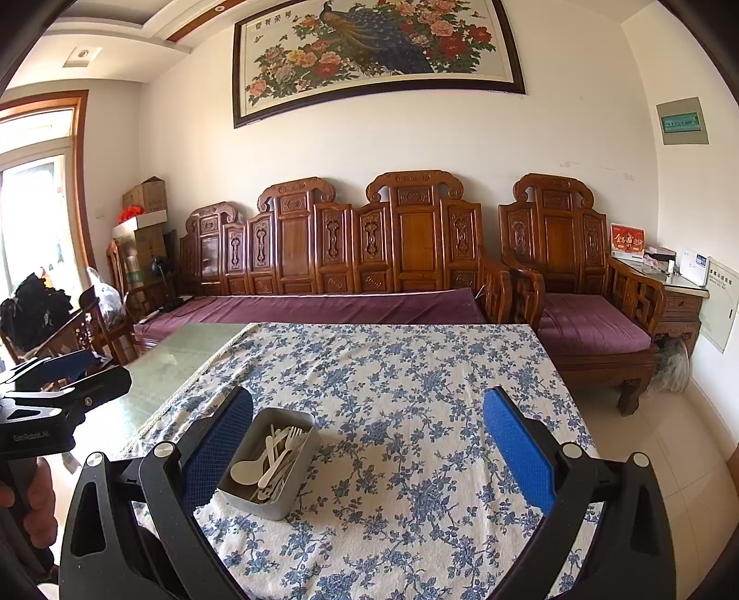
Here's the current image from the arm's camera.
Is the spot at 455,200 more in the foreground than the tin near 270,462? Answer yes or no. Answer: No.
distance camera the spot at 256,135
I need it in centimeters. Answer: ~148.1 centimeters.
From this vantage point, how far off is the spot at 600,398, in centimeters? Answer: ~86.4 centimeters.
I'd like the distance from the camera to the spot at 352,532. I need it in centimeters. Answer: ~31.6 centimeters.
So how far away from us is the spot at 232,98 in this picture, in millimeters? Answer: ~1372 millimeters.
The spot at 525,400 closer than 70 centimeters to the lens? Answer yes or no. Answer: Yes.
